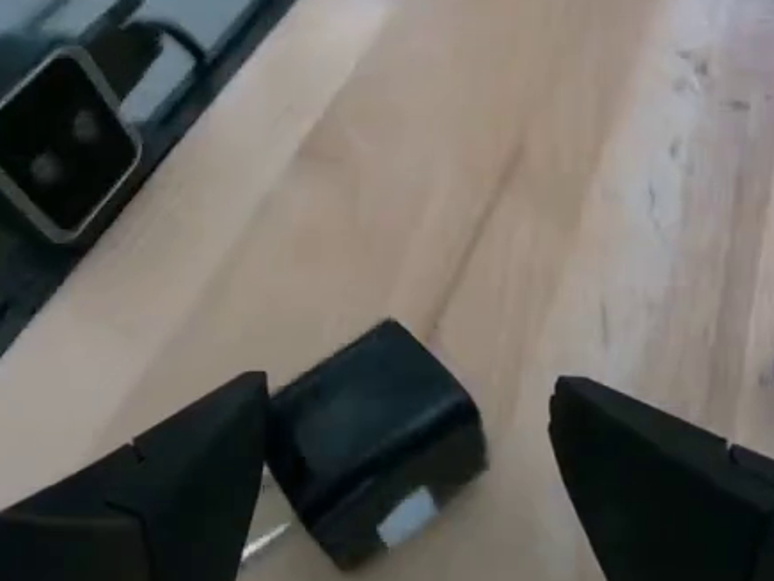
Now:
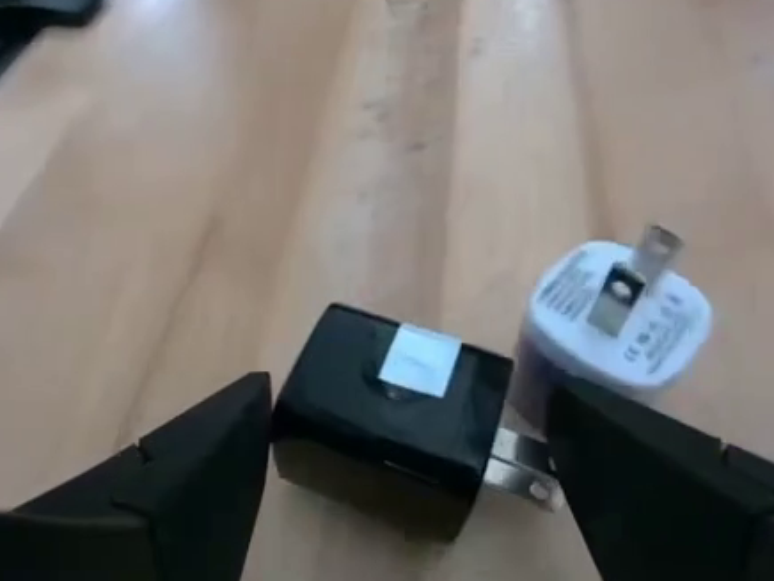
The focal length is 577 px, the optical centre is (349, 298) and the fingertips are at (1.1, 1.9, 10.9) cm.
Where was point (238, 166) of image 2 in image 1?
[544, 97]
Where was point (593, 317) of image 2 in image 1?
out of view
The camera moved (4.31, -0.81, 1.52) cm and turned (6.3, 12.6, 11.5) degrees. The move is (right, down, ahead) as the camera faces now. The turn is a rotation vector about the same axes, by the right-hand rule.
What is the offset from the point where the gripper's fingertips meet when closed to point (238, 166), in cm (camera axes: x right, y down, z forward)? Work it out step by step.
In image 1: (544, 97)
Lens distortion: small
Without the rotation = (544, 97) rotated by (-6.3, -12.6, -11.5) degrees = (373, 152)
Parallax in x = 373 - 238 = 135 px
Pixels from centre = 373 - 349 = 24 px
Depth = (focal length * move right - pixels from centre * move ahead) / parallax = (577 * 4.31 - 24 * 1.52) / 135 = (2486.87 - 36.48) / 135 = 2450.39 / 135 = 18.2 cm
Right of the camera = (x - centre x) * depth / focal length = (238 - 349) * 18.2 / 577 = -3.5 cm
Down from the camera = (y - centre y) * depth / focal length = (166 - 298) * 18.2 / 577 = -4.2 cm
Offset = (right, down, depth) - fingertips = (-3.5, -4.2, 18.2) - (1.1, 1.9, 10.9) = (-4.6, -6.1, 7.3) cm
Is that point where the fingertips would close? no
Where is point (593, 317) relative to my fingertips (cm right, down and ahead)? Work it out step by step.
In image 1: out of view, so can't triangulate
Depth by eye: about 10.0 cm
Right of the camera = (x - centre x) * depth / focal length = (593 - 349) * 10.0 / 577 = 4.2 cm
Down from the camera = (y - centre y) * depth / focal length = (317 - 298) * 10.0 / 577 = 0.3 cm
Offset = (right, down, depth) - fingertips = (4.2, 0.3, 10.0) - (1.1, 1.9, 10.9) = (3.1, -1.6, -0.9) cm
Is that point where the fingertips would close? maybe
